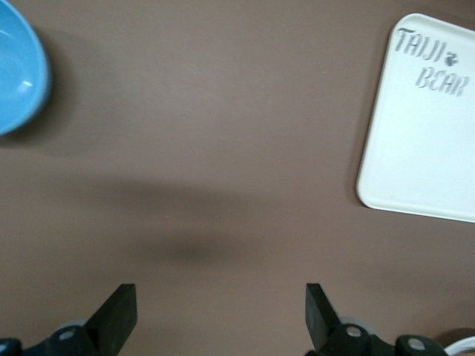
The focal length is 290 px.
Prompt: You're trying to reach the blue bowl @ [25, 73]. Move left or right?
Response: For the blue bowl @ [25, 73], it's left.

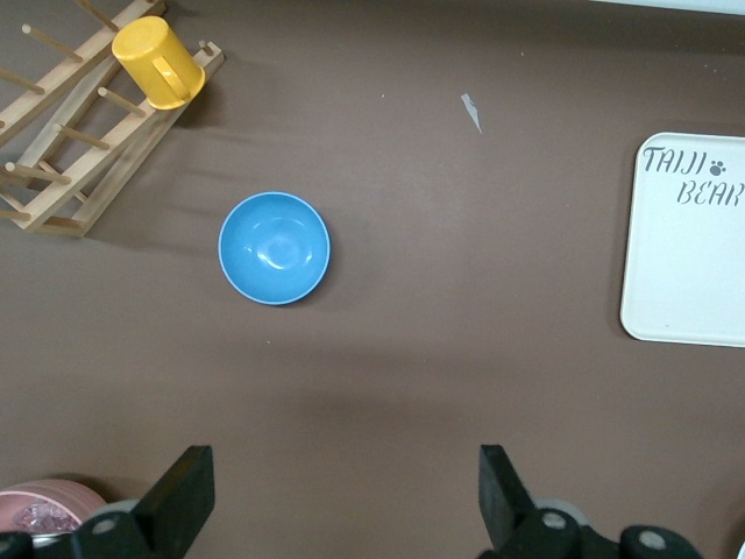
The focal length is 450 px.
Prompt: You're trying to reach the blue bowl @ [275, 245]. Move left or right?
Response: For the blue bowl @ [275, 245], it's left.

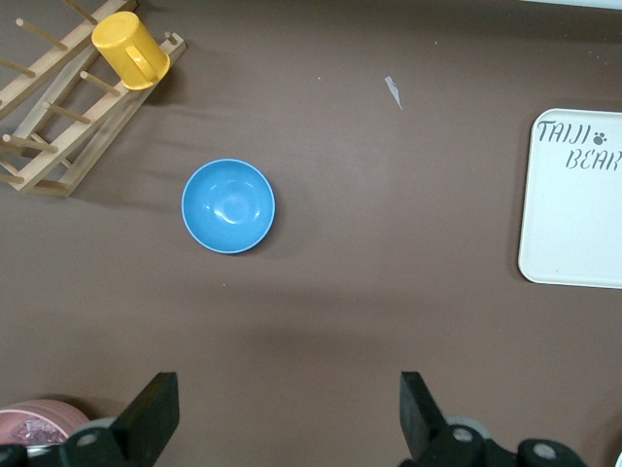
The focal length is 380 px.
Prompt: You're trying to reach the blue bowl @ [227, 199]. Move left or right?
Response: For the blue bowl @ [227, 199], it's left.

